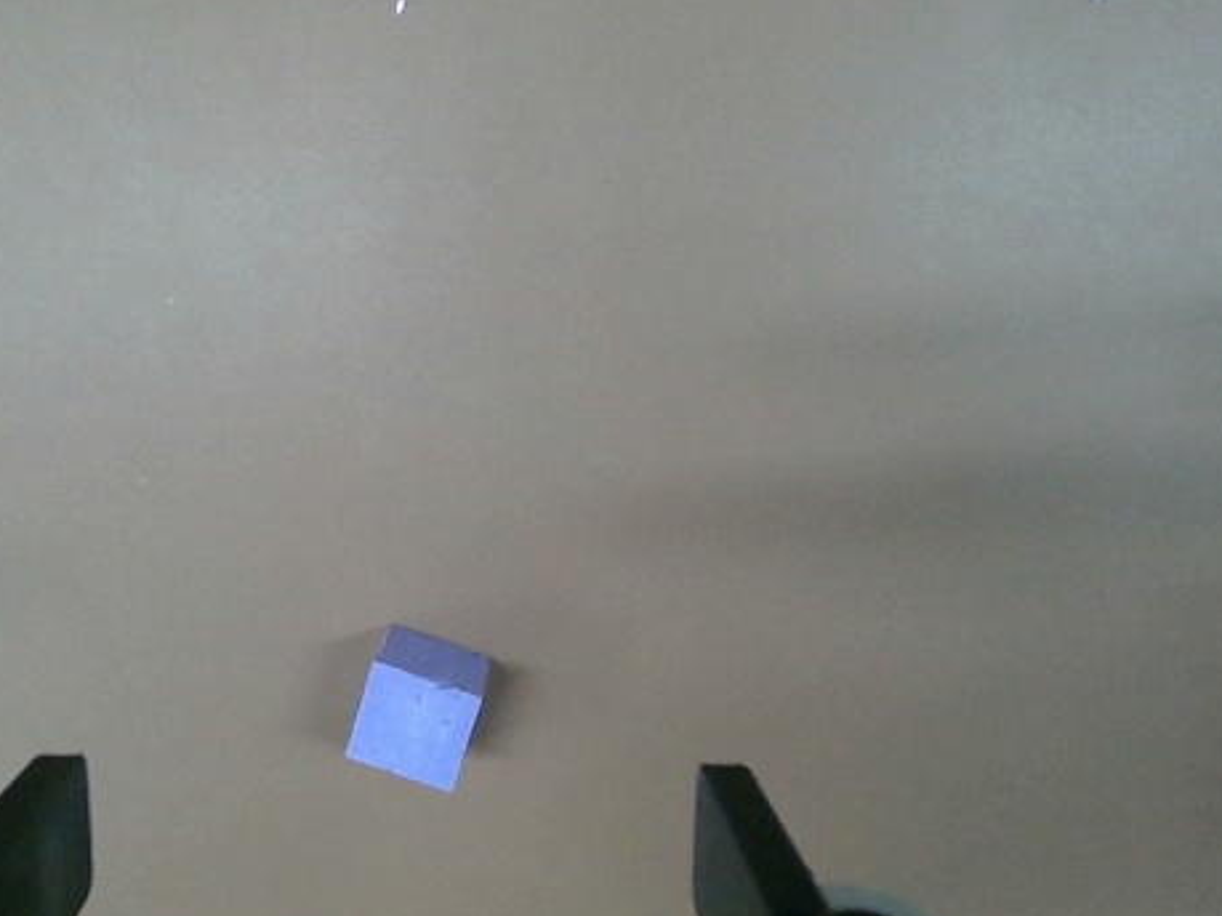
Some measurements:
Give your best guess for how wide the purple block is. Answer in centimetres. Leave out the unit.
6.0
